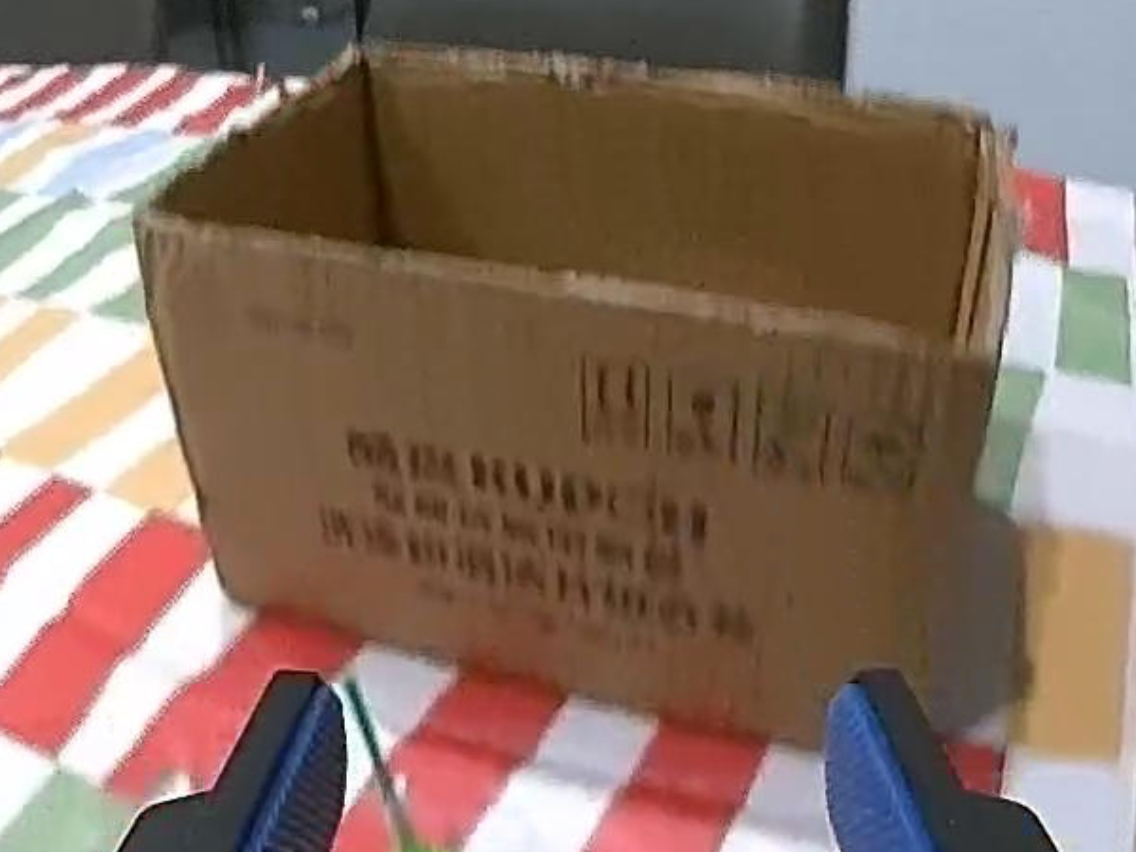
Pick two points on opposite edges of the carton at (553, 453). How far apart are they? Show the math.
Actual span ~ 20.1 cm
Edges: (530, 673), (595, 63)
Span in the image = sqrt((595 - 530)**2 + (673 - 63)**2) = 613 px
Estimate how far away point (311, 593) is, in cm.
36.4
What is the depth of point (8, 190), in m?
0.701
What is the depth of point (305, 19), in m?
1.890
